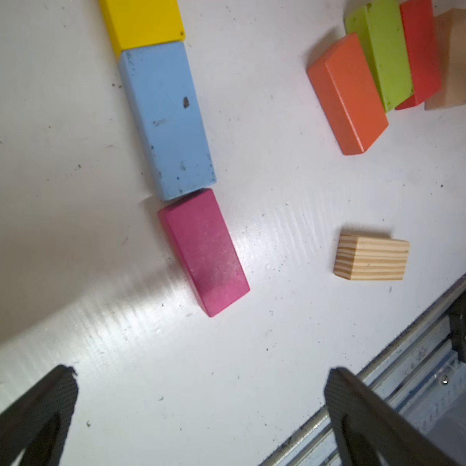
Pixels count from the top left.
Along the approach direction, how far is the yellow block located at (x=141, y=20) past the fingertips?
6.9 cm
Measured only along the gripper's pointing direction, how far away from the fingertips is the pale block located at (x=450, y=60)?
15.4 cm
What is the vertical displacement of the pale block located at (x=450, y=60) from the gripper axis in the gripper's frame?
10.7 cm up
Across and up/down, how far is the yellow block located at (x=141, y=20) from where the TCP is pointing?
2.5 cm left / 11.2 cm up
